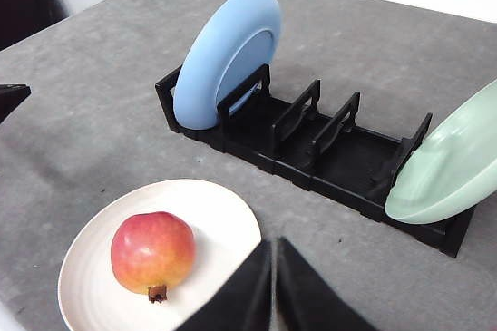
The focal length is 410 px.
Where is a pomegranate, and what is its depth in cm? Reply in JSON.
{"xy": [152, 245], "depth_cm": 37.6}
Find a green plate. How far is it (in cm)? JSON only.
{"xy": [492, 136], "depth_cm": 41.1}
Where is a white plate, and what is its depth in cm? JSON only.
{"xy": [114, 320], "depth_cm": 38.7}
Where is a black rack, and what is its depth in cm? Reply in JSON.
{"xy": [344, 161], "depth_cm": 50.6}
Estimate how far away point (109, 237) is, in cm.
45.0
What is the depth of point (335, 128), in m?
0.49
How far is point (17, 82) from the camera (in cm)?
70.9
